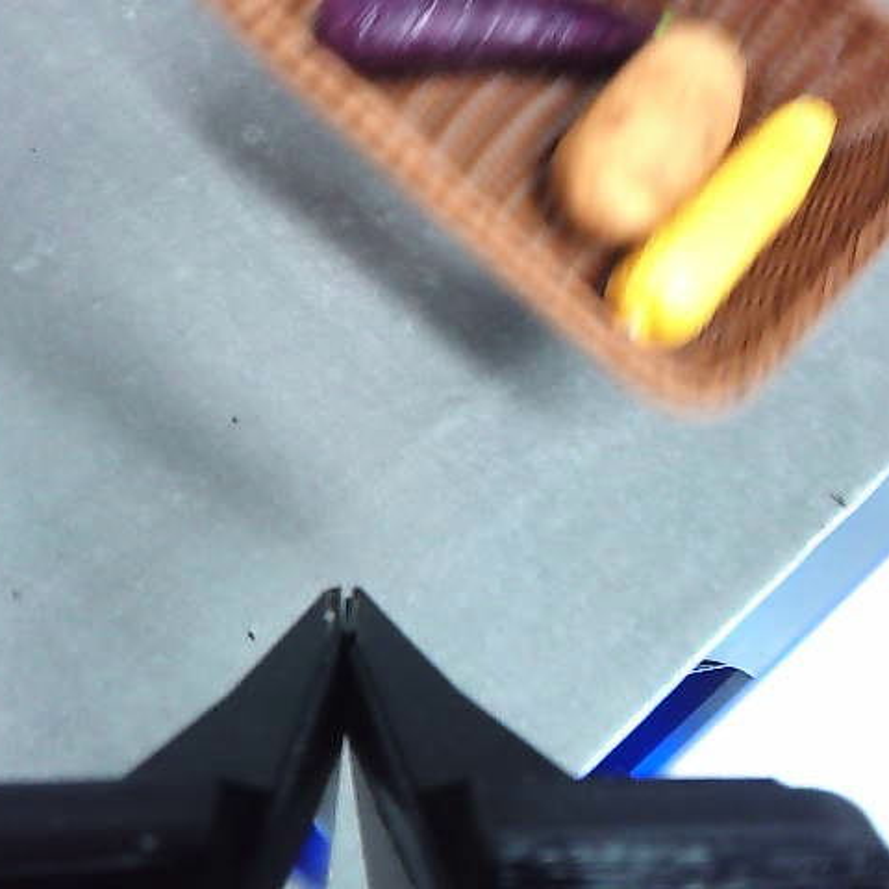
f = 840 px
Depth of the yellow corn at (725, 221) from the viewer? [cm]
Around 36 cm

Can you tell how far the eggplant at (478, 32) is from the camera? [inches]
Around 16 in

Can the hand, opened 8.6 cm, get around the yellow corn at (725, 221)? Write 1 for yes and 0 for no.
1

